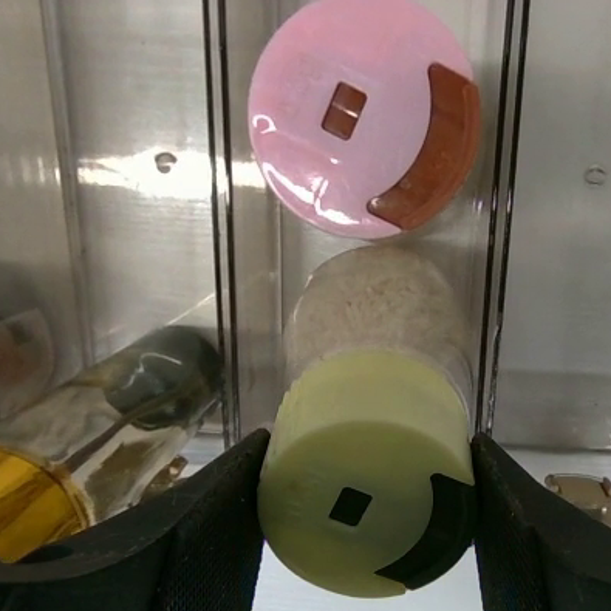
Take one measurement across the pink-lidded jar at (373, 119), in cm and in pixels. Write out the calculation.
Physical size ≈ 4.5 cm
Opposite edges: (249, 119), (478, 119)
Size in pixels = 478 - 249 = 229 px
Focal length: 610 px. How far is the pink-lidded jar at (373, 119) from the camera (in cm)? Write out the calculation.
Depth = focal length * physical size / size in pixels = 610 * 4.5 / 229 = 12.0 cm
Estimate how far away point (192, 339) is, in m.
0.238
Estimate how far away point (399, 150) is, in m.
0.119
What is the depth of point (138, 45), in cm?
21.7
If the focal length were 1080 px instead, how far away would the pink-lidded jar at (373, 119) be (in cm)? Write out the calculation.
Depth = focal length * physical size / size in pixels = 1080 * 4.5 / 229 = 21.2 cm
